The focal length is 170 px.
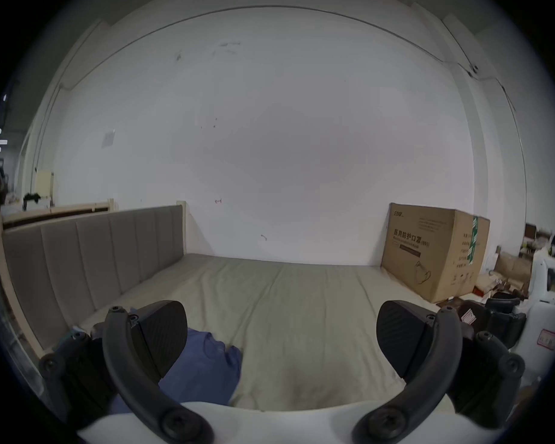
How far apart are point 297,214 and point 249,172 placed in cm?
42.9

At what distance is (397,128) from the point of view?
3.384 feet

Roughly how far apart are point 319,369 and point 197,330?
0.39 m

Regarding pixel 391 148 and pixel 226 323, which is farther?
pixel 391 148

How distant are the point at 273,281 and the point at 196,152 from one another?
1.01 m

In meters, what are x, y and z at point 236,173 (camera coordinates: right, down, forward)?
(-0.278, -0.329, 1.105)

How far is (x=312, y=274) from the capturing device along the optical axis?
38.90 inches

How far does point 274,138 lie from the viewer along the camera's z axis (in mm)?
1071

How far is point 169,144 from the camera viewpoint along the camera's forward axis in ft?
3.52

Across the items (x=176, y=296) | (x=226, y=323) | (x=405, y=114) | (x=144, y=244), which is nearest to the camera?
(x=226, y=323)

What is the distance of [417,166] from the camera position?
42.18 inches

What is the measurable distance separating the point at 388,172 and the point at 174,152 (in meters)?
1.63

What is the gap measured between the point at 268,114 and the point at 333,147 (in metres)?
0.51

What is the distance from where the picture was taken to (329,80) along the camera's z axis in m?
0.99

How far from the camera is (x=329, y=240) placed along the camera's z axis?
1.17 meters

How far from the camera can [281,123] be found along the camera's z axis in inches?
41.57

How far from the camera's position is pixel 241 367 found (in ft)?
1.09

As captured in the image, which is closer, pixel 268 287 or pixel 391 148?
pixel 268 287

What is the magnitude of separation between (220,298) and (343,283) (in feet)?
2.14

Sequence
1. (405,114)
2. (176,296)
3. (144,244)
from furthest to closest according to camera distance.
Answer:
(405,114) > (144,244) > (176,296)

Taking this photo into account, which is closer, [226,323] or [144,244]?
[226,323]

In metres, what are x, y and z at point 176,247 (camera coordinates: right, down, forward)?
(-0.666, 0.166, 1.003)

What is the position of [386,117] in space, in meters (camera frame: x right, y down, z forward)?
(0.873, -0.846, 1.021)
